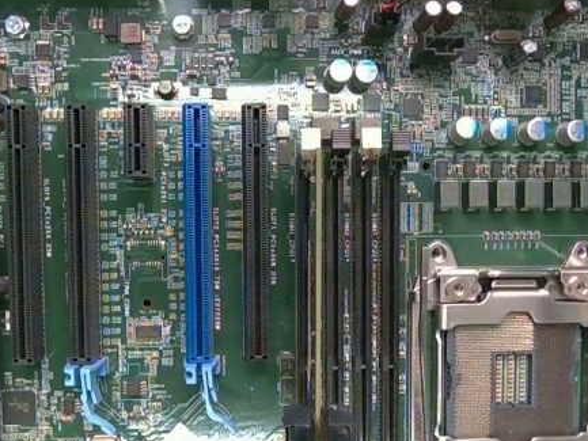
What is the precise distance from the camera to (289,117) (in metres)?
0.20

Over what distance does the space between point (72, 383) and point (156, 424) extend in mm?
35

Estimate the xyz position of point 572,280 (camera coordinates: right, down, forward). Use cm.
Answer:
(10.3, 2.2, 20.0)

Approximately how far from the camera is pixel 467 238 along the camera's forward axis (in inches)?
7.95

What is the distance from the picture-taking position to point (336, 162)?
18.9 cm

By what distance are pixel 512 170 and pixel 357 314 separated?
7.9cm

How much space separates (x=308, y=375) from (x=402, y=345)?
1.44 inches

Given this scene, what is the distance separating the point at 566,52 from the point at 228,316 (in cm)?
16.1

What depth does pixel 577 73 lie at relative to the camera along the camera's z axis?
20.8 cm

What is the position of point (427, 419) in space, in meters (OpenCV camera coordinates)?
(0.050, 0.074, 0.196)

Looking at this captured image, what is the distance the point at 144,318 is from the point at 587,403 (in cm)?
17.0

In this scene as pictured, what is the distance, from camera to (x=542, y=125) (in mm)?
199

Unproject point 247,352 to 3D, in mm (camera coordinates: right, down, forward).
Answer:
(-17, 47, 189)

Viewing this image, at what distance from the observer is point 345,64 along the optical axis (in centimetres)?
19.3

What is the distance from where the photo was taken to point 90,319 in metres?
0.19

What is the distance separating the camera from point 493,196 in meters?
0.20

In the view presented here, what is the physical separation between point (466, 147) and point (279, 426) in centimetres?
12.5

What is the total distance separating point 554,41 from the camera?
20.8cm
